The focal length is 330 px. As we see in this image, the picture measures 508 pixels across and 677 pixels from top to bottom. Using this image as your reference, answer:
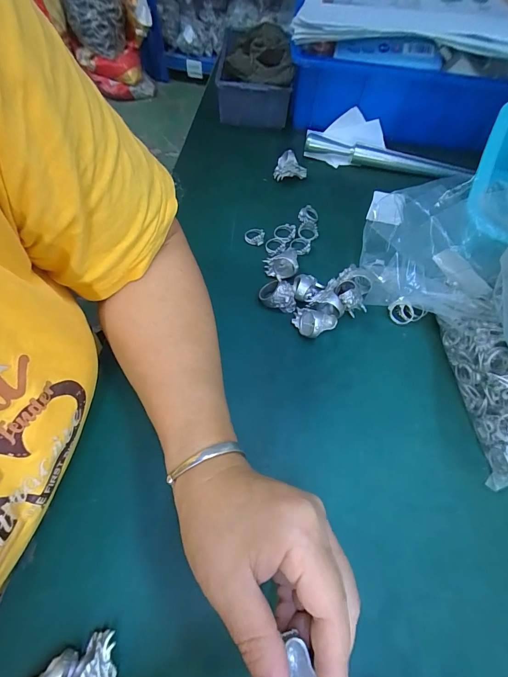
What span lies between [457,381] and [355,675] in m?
0.223

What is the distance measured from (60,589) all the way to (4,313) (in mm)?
188

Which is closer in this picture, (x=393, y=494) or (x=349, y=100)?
(x=393, y=494)

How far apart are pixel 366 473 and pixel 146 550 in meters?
0.171

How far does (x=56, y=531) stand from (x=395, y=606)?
0.239 m

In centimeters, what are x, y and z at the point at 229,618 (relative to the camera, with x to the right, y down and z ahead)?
(-1.1, 12.9, 15.1)

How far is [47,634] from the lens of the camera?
20.5 centimetres

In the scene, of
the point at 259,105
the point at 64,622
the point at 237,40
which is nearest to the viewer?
the point at 64,622

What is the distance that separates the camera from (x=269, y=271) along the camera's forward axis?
333 mm

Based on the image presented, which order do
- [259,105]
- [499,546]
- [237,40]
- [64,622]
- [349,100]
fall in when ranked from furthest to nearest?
[237,40]
[259,105]
[349,100]
[499,546]
[64,622]

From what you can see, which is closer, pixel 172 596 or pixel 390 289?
pixel 172 596

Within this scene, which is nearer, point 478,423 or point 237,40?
point 478,423

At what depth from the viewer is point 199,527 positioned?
16.6 centimetres

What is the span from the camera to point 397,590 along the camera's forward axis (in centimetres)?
22.6

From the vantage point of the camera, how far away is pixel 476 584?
0.228m

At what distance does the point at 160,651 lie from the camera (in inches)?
8.07

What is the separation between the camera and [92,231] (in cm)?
18.7

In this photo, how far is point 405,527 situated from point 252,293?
9.15 inches

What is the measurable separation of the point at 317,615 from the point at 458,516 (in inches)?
6.35

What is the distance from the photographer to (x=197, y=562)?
161mm

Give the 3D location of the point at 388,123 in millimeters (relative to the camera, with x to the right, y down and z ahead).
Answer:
(172, -275, 418)

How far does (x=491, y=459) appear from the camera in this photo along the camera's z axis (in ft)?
0.857

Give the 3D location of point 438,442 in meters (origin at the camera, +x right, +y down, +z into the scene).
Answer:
(0.153, 0.086, 0.270)
